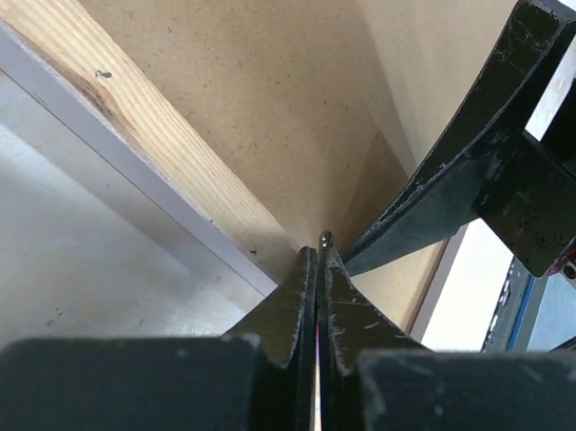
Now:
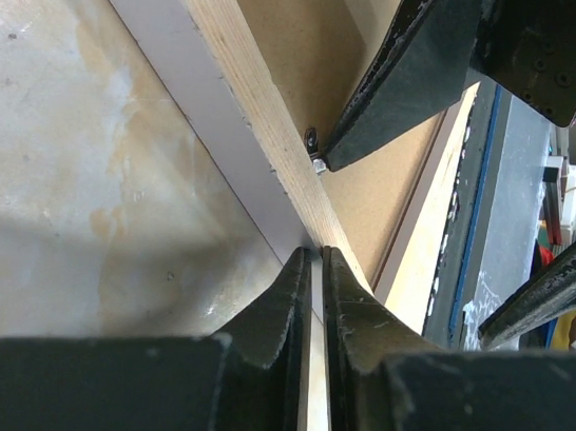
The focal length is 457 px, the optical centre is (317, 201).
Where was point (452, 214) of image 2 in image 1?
[503, 299]
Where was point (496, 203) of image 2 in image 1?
[543, 307]
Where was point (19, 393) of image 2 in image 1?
on the gripper
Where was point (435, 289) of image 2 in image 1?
hidden
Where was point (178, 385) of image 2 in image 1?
on the gripper
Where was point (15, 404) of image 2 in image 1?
on the gripper
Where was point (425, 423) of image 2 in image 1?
on the gripper
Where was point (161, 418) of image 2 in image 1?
on the gripper
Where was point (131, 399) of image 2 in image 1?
on the gripper
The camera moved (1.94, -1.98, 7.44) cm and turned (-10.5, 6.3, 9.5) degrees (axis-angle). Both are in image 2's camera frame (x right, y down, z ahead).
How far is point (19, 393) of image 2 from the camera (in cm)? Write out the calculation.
Match in image 1: it moves with the camera, so can't triangulate
Estimated depth ~ 3.1 cm
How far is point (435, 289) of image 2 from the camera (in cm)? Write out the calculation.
Match in image 1: hidden, so can't triangulate
Estimated depth ~ 33.5 cm
